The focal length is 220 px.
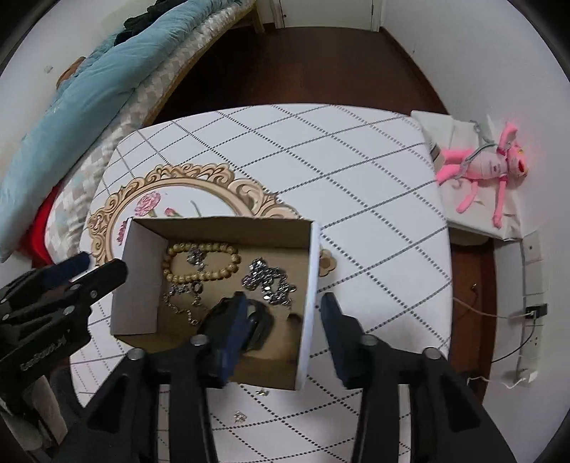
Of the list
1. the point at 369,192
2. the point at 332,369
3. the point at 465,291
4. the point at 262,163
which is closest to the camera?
the point at 332,369

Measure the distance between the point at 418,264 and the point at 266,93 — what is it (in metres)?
1.111

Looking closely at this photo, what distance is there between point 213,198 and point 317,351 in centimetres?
20.8

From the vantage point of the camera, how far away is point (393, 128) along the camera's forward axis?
0.255 m

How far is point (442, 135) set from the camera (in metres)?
0.514

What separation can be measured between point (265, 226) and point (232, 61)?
161.6cm

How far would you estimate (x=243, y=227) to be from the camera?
0.178 m

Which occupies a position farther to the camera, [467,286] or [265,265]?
[467,286]

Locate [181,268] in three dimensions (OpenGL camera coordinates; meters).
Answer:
(-0.117, -0.030, -0.231)

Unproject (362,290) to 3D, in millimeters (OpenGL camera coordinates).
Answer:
(78, -48, -203)

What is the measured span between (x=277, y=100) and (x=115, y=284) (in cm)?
107.1

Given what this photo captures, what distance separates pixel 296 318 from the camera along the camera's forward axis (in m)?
0.202

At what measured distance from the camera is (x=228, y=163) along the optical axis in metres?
0.268

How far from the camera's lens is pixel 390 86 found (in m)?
0.882

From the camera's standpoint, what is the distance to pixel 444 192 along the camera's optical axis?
1.527 feet

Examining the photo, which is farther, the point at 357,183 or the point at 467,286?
the point at 467,286

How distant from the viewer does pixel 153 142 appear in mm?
310

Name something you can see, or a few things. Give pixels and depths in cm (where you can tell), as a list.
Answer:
- wooden bead bracelet [201, 249]
- silver chain [180, 299]
- white checked cloth [356, 185]: 23.6 cm
- pink plush toy [488, 167]
- white cardboard box [311, 270]: 14.3 cm
